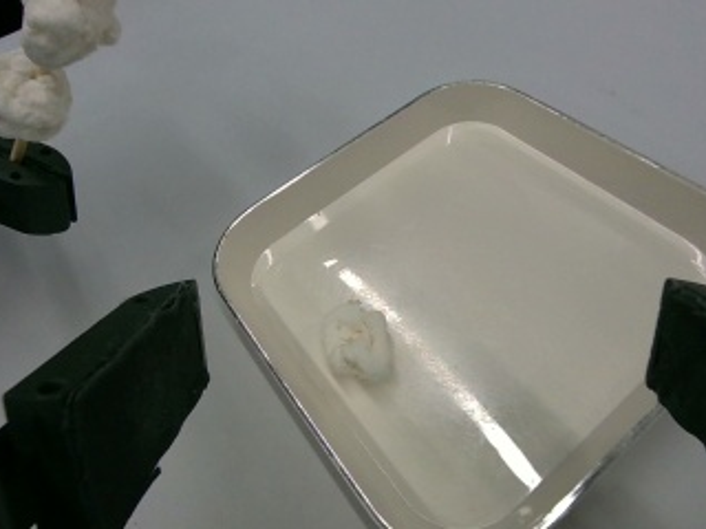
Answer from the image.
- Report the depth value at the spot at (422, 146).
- 222 millimetres
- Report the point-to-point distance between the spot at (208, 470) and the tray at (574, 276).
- 141 millimetres
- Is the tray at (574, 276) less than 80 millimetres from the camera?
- no
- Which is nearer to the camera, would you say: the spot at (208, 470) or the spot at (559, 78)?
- the spot at (208, 470)
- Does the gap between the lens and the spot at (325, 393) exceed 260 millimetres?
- no
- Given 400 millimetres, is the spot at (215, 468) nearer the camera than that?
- yes
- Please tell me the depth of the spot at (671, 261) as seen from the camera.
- 161 millimetres
